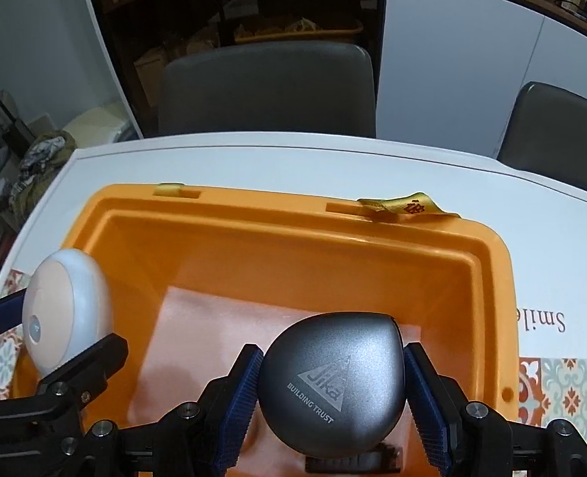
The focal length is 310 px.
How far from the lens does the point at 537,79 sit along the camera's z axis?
0.55 m

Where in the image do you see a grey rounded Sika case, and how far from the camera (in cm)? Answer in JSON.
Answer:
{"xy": [332, 384], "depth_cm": 9.3}

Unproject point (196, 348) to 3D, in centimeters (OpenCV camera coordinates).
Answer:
(-9.4, 10.1, 26.8)

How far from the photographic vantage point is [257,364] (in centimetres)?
10.5

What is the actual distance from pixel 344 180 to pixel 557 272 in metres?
0.30

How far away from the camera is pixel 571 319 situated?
0.24m

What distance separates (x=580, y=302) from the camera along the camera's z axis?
0.814 ft

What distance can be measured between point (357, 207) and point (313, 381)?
103mm

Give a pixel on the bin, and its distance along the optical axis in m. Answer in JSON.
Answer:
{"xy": [498, 308], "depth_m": 0.126}

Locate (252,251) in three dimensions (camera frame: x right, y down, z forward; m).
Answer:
(-0.028, 0.009, 0.208)

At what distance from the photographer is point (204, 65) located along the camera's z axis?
0.45m

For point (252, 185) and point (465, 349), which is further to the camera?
point (252, 185)

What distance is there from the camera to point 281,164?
417 millimetres

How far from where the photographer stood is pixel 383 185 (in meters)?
0.38

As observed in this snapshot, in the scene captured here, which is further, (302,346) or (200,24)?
(200,24)

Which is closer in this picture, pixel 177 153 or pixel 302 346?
pixel 302 346

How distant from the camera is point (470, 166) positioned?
38.4cm

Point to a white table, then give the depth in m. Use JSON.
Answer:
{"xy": [553, 228], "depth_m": 0.313}

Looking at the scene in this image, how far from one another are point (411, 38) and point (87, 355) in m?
0.79

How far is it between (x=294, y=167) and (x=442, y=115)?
0.57 m
